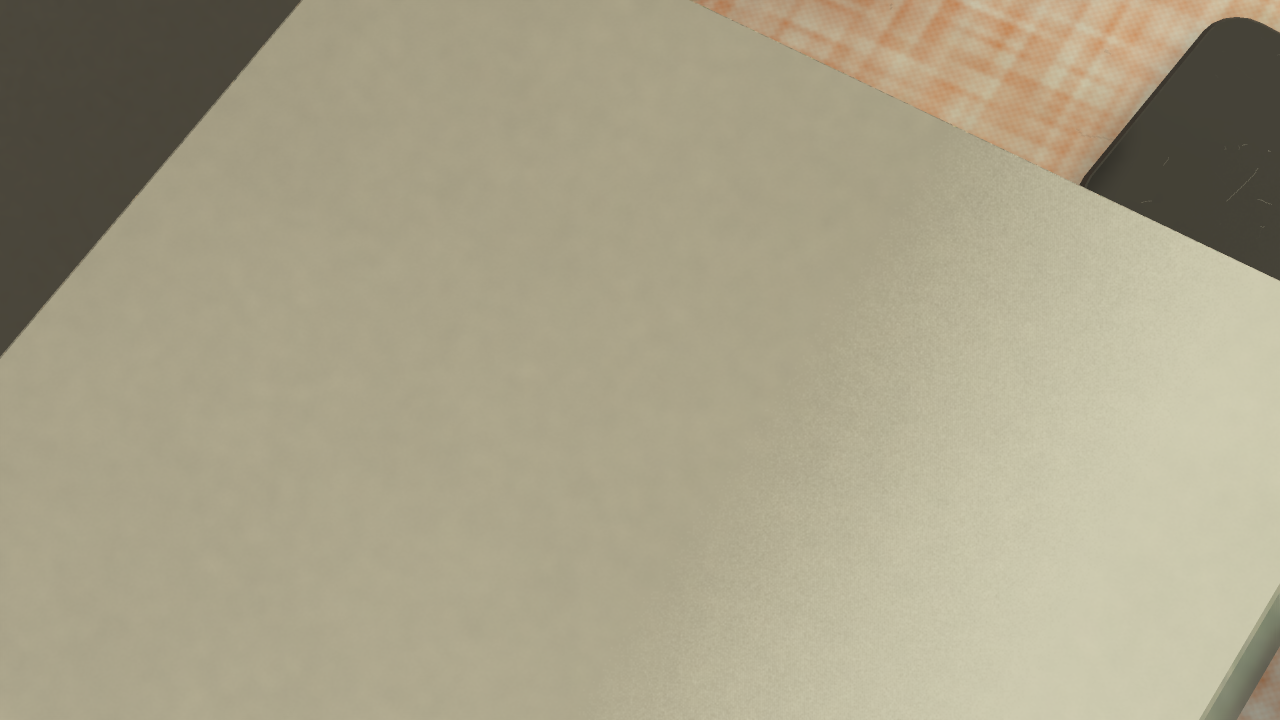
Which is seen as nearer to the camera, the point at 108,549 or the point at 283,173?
the point at 108,549

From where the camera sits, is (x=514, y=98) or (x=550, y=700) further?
(x=514, y=98)

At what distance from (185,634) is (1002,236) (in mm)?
193

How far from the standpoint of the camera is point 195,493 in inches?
28.16

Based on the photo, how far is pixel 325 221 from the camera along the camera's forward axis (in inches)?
29.57

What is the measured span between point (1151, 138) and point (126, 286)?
24.0 cm

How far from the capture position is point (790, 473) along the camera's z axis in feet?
2.347

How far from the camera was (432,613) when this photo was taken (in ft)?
2.294

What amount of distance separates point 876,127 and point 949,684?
136 millimetres

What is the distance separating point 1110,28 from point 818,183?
0.118m

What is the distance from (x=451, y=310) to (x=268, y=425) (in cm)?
4.7

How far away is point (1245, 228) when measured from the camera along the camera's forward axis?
79.5 centimetres

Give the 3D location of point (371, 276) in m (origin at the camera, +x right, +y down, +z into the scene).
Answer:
(-0.057, -0.018, 0.743)

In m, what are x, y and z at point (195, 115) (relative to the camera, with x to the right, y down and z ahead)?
(-0.163, -0.090, 1.281)

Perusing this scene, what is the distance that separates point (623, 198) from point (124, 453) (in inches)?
4.75

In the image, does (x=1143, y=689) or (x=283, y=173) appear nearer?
(x=1143, y=689)

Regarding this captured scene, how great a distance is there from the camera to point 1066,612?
0.697m

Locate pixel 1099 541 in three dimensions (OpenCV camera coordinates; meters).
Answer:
(0.093, 0.037, 0.706)

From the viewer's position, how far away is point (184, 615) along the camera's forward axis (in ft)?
2.297

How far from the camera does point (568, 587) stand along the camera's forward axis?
2.303ft

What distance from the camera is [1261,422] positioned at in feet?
2.363
